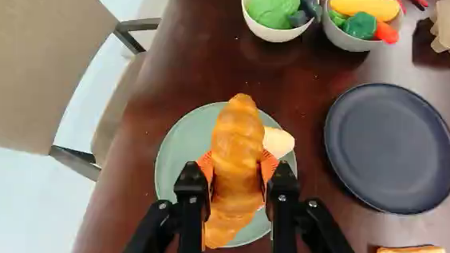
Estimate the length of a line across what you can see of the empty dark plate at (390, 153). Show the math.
Physical size ≈ 25.6 cm
Edges: (390, 84), (390, 212)
Size in the image = 212 − 84 = 128 px
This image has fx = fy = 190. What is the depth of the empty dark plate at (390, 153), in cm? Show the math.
Depth = focal length × physical size / size in the image = 190 × 25.6 / 128 = 38.0 cm
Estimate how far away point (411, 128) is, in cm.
37.9
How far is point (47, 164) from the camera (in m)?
1.074
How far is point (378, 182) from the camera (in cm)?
34.8
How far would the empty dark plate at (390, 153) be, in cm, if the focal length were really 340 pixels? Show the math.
Depth = focal length × physical size / size in the image = 340 × 25.6 / 128 = 68.0 cm
